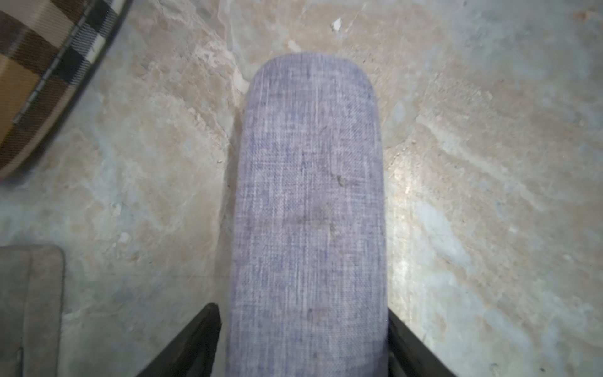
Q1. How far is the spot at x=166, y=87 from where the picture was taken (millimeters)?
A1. 129mm

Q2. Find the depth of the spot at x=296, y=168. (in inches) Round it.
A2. 3in

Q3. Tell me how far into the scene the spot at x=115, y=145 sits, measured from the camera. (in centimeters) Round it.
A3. 12cm

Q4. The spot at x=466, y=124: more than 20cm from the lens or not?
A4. No

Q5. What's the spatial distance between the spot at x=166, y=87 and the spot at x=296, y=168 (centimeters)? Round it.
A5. 11cm

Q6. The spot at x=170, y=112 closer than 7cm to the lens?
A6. No

